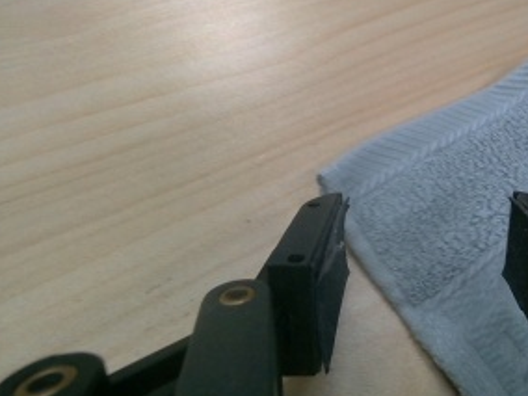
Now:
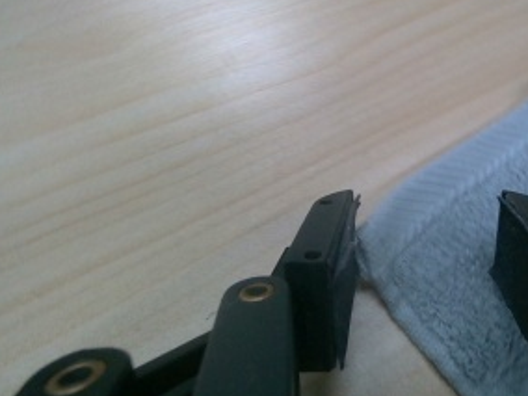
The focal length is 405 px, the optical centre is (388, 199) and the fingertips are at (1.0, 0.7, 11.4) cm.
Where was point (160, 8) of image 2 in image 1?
out of view
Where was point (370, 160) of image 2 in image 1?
[321, 152]
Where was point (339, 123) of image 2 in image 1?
[293, 114]
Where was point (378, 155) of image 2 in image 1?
[329, 146]
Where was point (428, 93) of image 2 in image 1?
[383, 90]
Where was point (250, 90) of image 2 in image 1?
[208, 78]
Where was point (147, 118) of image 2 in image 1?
[102, 100]
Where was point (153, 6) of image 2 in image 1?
out of view
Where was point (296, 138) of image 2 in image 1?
[251, 126]
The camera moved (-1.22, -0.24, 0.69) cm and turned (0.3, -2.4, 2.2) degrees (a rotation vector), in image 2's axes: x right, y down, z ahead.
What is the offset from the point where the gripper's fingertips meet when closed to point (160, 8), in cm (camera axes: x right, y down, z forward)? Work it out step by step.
In image 1: out of view, so can't triangulate
Depth ≈ 15.9 cm
Right of the camera ≈ -9.1 cm
Down from the camera ≈ -7.6 cm
Offset = (right, down, depth) − fingertips = (-9.1, -7.6, 15.9) − (1.0, 0.7, 11.4) = (-10.1, -8.3, 4.5) cm
Would closing now pinch that exact spot? no
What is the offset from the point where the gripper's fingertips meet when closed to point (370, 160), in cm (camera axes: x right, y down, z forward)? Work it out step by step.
In image 1: (321, 152)
Lens distortion: small
With the camera's turn undone = (321, 152) rotated by (-0.3, 2.4, -2.2) degrees = (337, 157)
Parallax in x = 337 − 370 = -33 px
Pixels from centre = 337 − 388 = -51 px
Depth = (focal length × move right − pixels from centre × move ahead) ÷ parallax = (405 × (-1.22) − (-51) × 0.69) ÷ (-33) = (-494.1 − (-35.19)) ÷ (-33) = -458.91 ÷ (-33) = 13.9 cm
Right of the camera = (x − centre x) × depth ÷ focal length = (370 − 388) × 13.9 ÷ 405 = -0.6 cm
Down from the camera = (y − centre y) × depth ÷ focal length = (160 − 199) × 13.9 ÷ 405 = -1.3 cm
Offset = (right, down, depth) − fingertips = (-0.6, -1.3, 13.9) − (1.0, 0.7, 11.4) = (-1.6, -2.0, 2.5) cm
Would closing now pinch that exact spot? no
